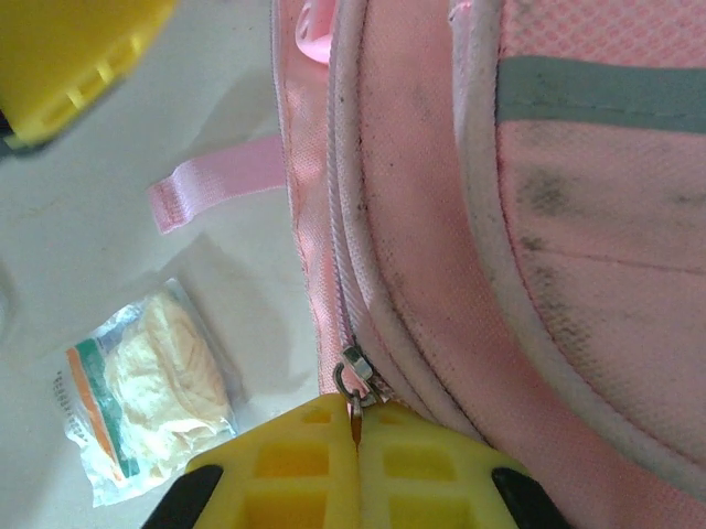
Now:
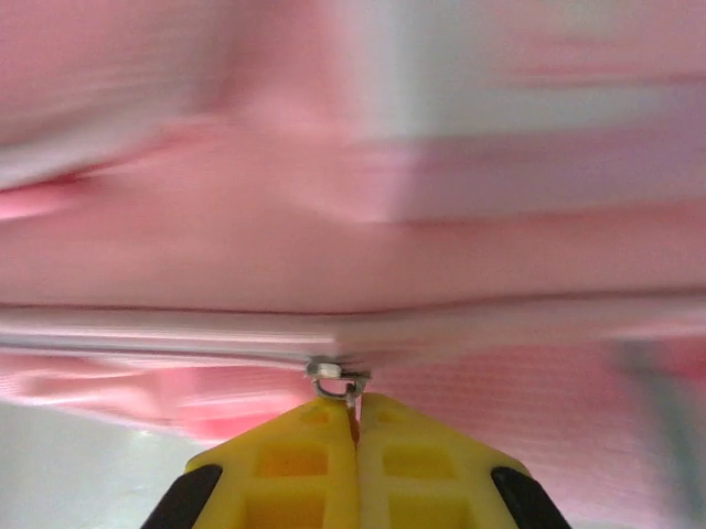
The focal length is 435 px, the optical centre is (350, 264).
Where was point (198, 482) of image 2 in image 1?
on the gripper
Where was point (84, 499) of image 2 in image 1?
out of view
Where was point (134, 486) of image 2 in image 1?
out of view
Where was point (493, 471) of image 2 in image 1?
on the gripper
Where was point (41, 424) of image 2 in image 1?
hidden
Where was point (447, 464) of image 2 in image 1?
on the gripper
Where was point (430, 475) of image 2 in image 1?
on the gripper
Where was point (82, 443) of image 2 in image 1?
hidden
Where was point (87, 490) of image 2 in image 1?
out of view
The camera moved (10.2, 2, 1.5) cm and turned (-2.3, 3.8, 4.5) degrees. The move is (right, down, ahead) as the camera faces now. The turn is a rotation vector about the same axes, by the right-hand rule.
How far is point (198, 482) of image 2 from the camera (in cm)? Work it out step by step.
Match in image 1: it moves with the camera, so can't triangulate
Depth by eye ≈ 6.0 cm
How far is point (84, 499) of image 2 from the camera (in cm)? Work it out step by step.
Match in image 1: out of view, so can't triangulate
Depth by eye ≈ 20.9 cm
